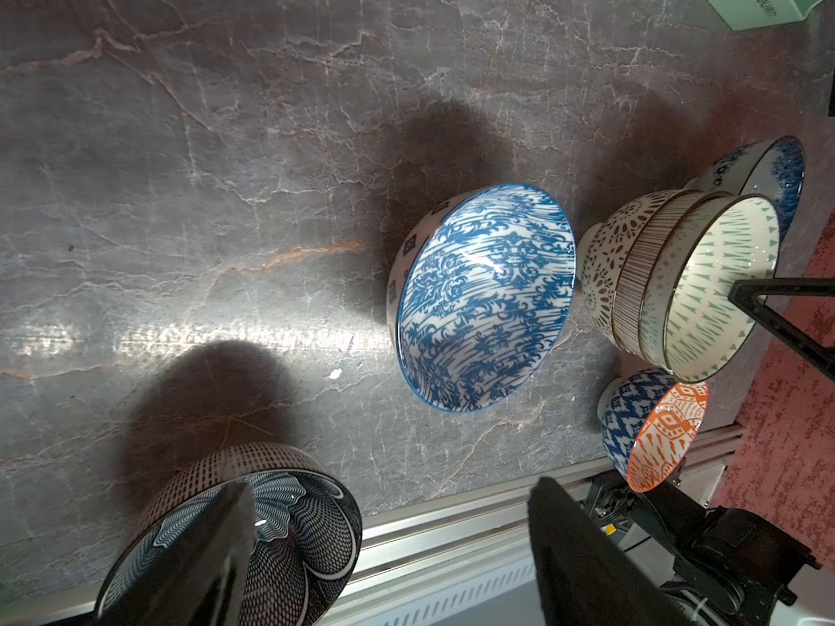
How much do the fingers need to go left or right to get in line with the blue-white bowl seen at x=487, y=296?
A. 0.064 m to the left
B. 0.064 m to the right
B. 0.064 m to the right
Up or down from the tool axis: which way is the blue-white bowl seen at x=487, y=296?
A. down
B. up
A. down
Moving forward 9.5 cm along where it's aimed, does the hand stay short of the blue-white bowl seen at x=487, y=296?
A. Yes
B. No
A. Yes
